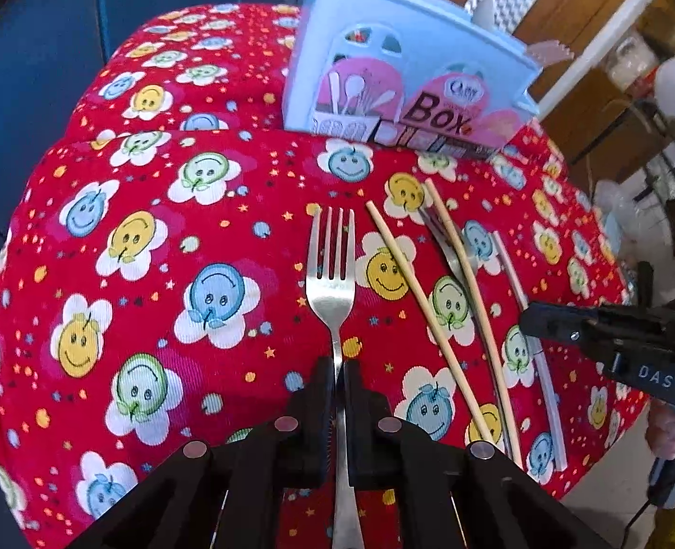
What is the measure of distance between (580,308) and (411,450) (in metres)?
0.15

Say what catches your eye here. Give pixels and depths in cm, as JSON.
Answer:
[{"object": "red patterned worktop", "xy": [166, 230], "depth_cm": 12.8}, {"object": "fork", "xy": [331, 292], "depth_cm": 13.8}]

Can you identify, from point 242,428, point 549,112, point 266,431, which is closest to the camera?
point 266,431

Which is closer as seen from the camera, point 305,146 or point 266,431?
point 266,431

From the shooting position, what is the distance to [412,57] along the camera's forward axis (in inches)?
5.08

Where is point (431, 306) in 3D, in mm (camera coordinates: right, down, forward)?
(49, 16, 149)

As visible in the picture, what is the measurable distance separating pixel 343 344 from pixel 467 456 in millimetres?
77

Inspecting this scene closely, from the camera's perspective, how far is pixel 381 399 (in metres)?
0.09

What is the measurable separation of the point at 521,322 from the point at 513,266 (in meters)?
0.04

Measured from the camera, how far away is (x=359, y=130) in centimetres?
18.3

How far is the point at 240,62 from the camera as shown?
20.0cm

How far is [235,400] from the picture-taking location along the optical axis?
108 millimetres

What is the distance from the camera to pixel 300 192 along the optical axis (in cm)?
15.7

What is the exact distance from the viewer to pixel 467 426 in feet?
0.42

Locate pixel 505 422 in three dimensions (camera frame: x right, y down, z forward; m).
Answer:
(0.095, 0.082, 0.132)

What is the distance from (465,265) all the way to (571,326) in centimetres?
7.5

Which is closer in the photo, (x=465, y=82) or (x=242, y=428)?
(x=242, y=428)

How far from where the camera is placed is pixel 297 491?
0.10m
